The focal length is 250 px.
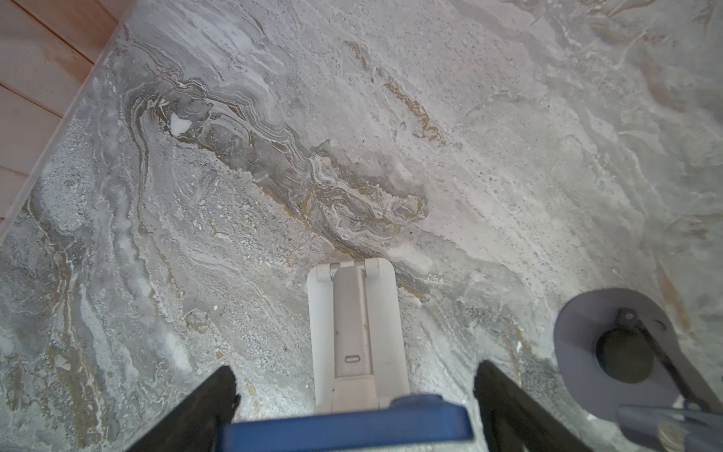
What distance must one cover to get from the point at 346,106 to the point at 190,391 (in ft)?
0.810

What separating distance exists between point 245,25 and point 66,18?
201 millimetres

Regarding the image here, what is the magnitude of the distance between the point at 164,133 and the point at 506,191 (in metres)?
0.296

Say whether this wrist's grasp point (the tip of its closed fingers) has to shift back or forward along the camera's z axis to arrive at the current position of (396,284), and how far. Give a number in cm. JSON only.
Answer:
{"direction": "forward", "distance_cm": 10.1}

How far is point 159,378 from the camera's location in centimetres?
19.7

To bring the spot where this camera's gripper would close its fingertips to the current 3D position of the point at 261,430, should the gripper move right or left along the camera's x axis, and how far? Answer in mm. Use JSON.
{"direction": "left", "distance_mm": 23}

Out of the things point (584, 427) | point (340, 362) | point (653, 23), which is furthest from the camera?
point (653, 23)

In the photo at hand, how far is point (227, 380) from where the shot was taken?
88 mm

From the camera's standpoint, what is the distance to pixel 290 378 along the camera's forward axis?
0.191 meters

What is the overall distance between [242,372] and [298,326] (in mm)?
53

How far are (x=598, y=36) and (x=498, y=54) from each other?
83mm

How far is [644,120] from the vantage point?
7.91 inches

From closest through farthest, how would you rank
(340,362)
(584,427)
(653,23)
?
(340,362)
(584,427)
(653,23)

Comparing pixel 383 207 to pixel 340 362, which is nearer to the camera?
pixel 340 362

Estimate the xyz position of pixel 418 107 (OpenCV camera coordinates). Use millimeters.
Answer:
(54, -100, 215)

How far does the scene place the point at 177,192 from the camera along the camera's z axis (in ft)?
0.715

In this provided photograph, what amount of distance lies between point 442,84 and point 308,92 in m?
0.116

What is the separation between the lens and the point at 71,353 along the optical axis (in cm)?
20.4

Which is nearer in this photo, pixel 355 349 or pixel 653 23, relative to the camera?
pixel 355 349

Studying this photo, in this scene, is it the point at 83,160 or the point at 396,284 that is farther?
the point at 83,160

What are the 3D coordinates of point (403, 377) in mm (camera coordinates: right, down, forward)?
(36, 98, 185)

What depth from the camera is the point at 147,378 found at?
19.8 cm

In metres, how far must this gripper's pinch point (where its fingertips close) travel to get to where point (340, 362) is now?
0.051

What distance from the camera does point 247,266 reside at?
205mm

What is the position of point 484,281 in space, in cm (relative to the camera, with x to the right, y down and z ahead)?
(9.8, 3.4, 19.1)

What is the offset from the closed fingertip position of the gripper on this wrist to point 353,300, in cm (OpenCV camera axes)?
(0.0, -1.1, 6.6)

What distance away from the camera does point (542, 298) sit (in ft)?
0.614
